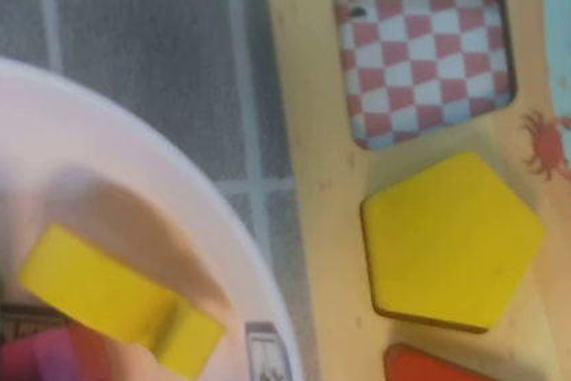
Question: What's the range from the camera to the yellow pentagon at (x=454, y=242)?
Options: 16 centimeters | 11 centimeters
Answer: 16 centimeters

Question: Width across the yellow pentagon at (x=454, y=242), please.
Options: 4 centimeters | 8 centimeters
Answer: 4 centimeters

